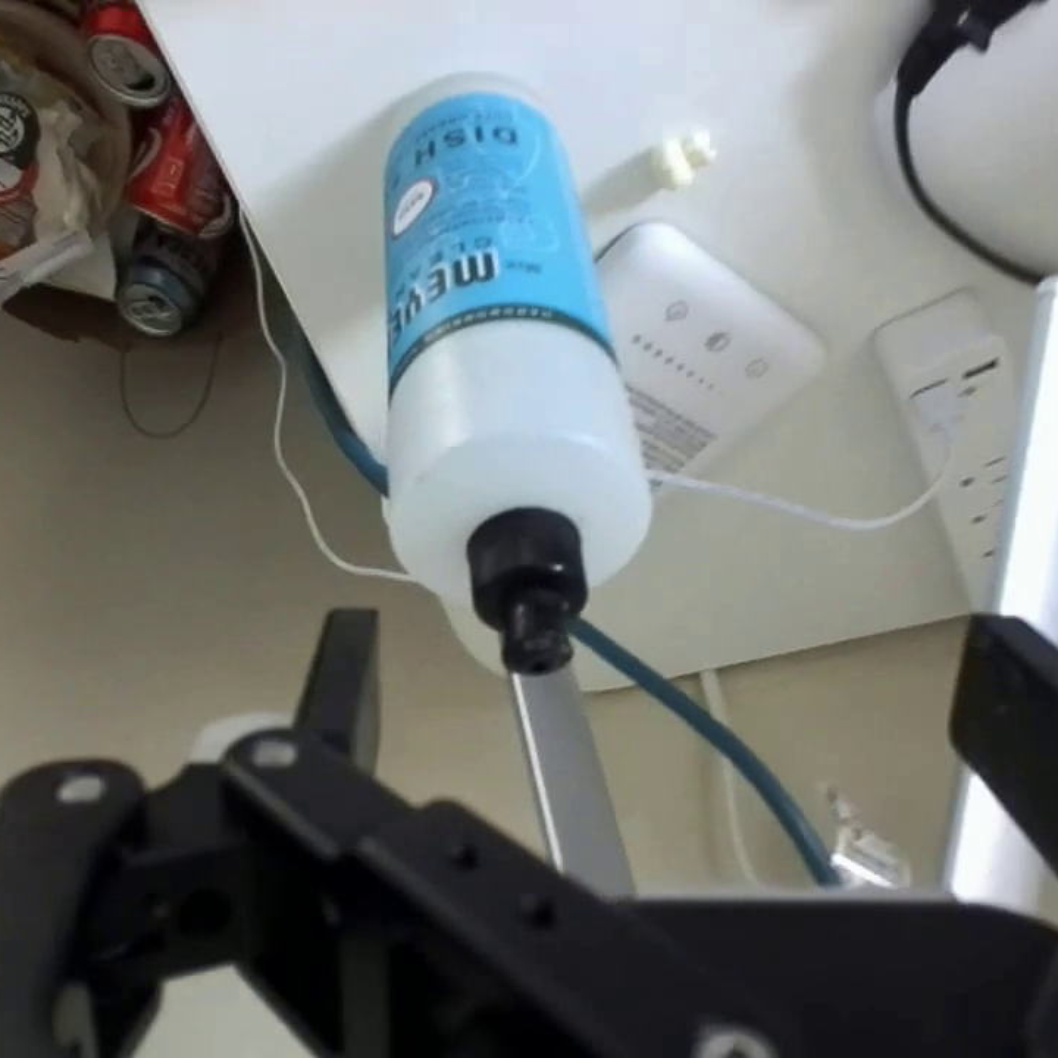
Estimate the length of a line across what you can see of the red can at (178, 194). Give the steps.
True size ≈ 8.2 cm
Edge pixels: (144, 130), (201, 236)
Size in pixels = sqrt((201 - 144)^2 + (236 - 130)^2) = 120 px
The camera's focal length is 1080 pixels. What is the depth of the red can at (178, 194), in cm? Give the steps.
Depth = focal length * true size / size in pixels = 1080 * 8.2 / 120 = 73.8 cm
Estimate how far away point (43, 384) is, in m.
1.03
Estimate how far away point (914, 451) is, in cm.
44.6
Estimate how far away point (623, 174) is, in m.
0.38
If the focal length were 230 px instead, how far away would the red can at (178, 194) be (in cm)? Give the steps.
Depth = focal length * true size / size in pixels = 230 * 8.2 / 120 = 15.7 cm
